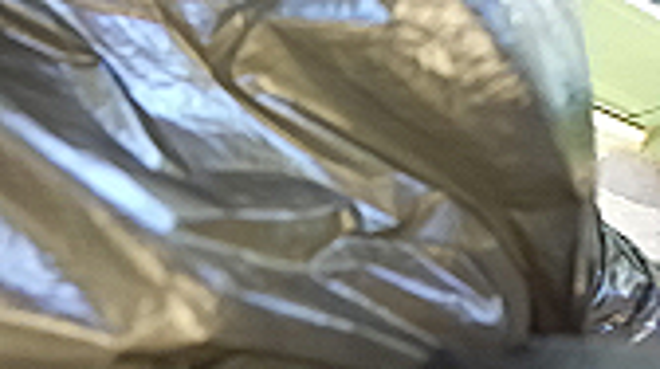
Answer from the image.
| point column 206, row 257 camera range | 9 cm |
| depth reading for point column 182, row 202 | 10 cm |
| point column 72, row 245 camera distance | 8 cm |
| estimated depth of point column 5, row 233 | 8 cm |
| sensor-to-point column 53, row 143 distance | 9 cm |
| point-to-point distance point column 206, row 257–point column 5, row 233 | 4 cm |
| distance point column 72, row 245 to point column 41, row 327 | 2 cm |
